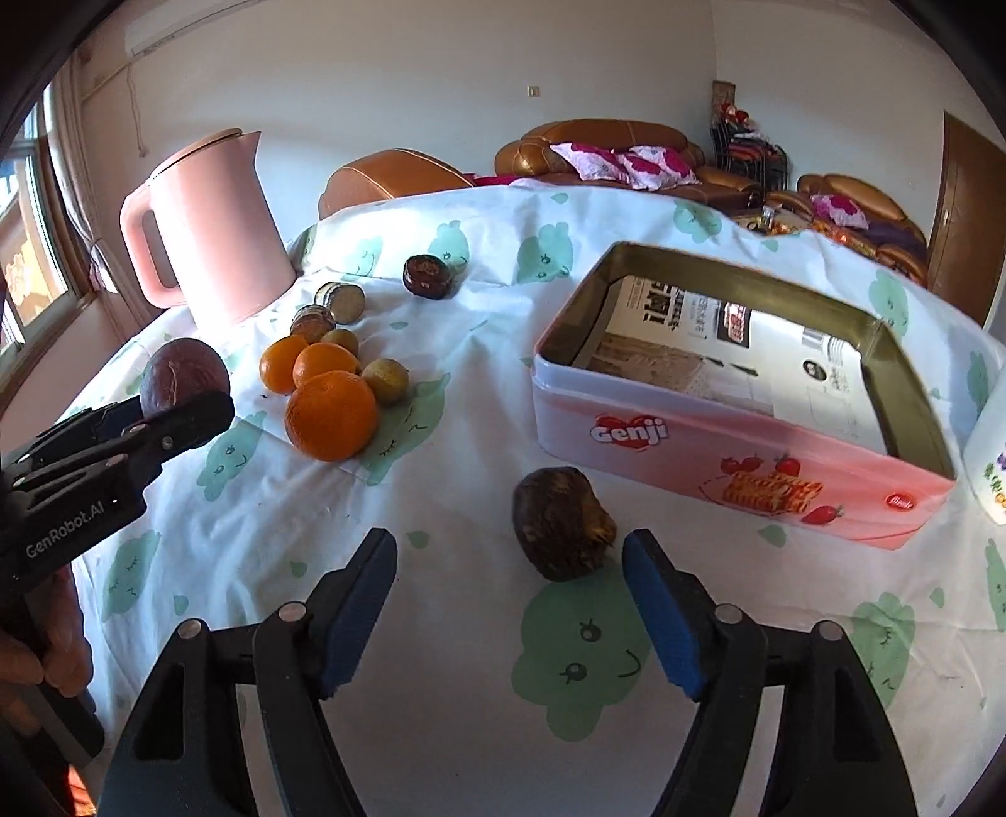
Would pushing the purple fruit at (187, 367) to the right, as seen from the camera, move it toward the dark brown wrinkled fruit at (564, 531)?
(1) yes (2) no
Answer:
1
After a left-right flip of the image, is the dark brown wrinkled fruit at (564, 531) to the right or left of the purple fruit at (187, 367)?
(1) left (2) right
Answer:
1
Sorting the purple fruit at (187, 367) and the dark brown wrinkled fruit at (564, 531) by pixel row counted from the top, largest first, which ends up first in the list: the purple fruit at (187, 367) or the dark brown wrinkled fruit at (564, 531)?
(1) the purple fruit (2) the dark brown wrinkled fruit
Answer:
2
